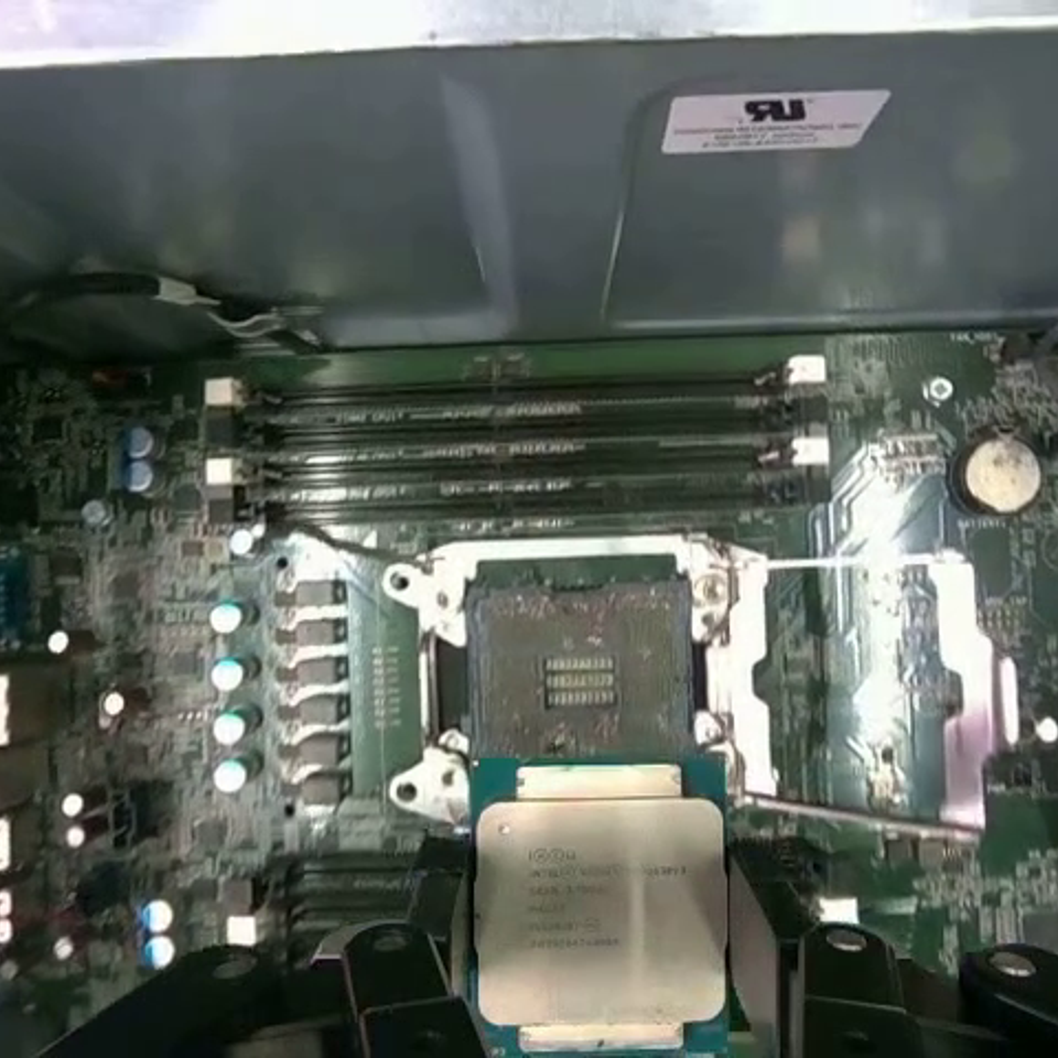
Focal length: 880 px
Width of the coin battery please. Answer in centimeters. Answer in JSON.
=> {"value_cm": 2.4}
What is the true 3D distance from the socket at column 576, row 671 to the coin battery at column 997, row 468 in centimeters? Answer in JSON.
=> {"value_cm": 12.4}
Tell me the distance from the viewpoint to the cpu. Answer in centimeters. Answer in JSON.
=> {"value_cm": 15.1}
